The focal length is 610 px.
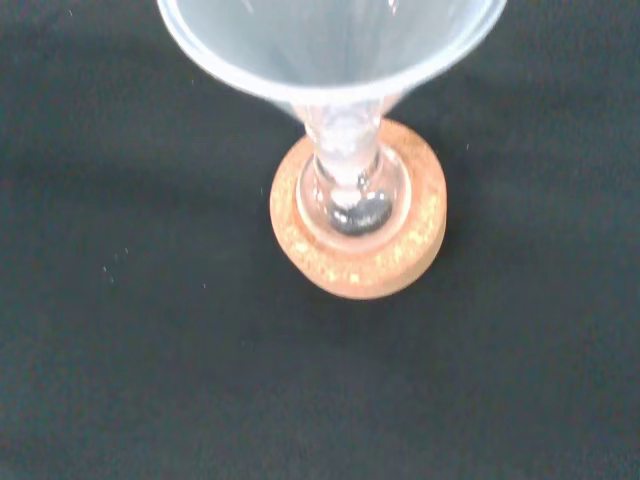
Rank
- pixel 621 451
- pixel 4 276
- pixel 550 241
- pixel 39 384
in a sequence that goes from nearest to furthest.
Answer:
pixel 621 451 → pixel 550 241 → pixel 39 384 → pixel 4 276

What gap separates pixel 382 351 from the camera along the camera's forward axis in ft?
0.898

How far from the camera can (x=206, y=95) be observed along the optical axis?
1.078ft

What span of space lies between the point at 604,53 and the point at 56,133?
0.286 metres

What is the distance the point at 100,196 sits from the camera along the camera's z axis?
12.71 inches

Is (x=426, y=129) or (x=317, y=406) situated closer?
(x=317, y=406)

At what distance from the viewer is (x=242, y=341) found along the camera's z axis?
287 mm

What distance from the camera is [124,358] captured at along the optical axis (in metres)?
0.295

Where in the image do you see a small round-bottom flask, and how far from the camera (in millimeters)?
(352, 195), 250 millimeters

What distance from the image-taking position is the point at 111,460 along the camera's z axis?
0.282 meters

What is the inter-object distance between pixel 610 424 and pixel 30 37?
1.197 ft

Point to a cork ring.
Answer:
(361, 258)

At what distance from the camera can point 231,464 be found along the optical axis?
0.892 ft

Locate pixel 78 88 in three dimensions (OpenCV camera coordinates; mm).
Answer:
(-137, -86, 345)

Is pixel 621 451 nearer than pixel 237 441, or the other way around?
pixel 621 451

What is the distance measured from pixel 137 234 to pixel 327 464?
147mm

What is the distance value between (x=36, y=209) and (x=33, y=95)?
70mm

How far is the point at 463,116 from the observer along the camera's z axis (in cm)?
29.8

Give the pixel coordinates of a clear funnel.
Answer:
[335,45]

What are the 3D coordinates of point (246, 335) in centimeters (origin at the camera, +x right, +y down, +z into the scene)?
(-3.6, 4.5, 28.7)
